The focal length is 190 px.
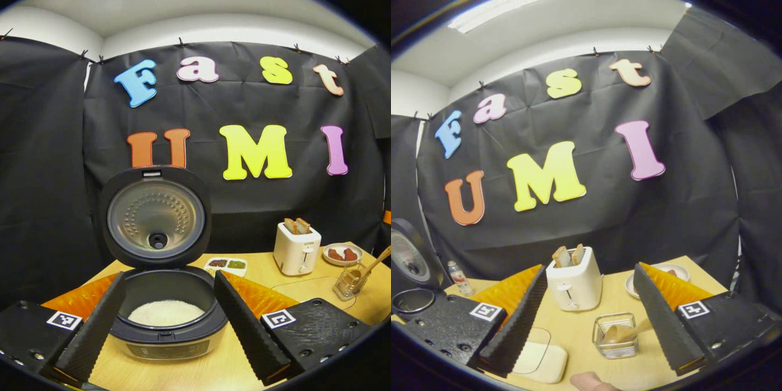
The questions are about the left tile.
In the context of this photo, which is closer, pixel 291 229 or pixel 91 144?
pixel 291 229

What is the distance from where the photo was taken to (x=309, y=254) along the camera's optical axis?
0.481 meters

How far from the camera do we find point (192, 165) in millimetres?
863

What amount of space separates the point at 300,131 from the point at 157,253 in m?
0.918

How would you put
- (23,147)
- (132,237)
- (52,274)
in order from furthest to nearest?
1. (52,274)
2. (23,147)
3. (132,237)

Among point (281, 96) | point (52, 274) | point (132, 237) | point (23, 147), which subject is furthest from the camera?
point (281, 96)

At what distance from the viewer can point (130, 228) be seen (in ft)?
1.154

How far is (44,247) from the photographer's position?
618 mm

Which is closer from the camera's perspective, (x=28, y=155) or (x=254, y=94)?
(x=28, y=155)

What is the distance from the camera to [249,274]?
22.84 inches

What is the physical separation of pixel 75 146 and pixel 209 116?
2.340 feet

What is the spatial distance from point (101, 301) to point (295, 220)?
37.33 inches

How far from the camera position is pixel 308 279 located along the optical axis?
0.483 metres

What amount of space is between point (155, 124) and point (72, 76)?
0.664 meters

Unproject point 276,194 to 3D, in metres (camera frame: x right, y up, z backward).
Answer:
(0.392, 0.005, -0.841)

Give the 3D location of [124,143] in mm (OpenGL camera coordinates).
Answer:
(-362, 309, -881)

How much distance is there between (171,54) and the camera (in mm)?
807

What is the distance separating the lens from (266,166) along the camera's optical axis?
839 mm

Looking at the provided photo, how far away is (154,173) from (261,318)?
0.292 meters

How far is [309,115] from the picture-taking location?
77.8cm

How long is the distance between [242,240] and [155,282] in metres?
0.601

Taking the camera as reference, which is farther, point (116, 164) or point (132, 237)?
point (116, 164)

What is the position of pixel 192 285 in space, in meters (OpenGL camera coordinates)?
(-0.003, -0.217, -0.353)
